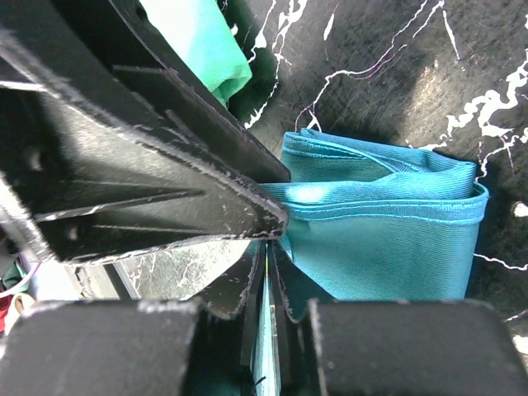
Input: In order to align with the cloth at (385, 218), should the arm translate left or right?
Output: right
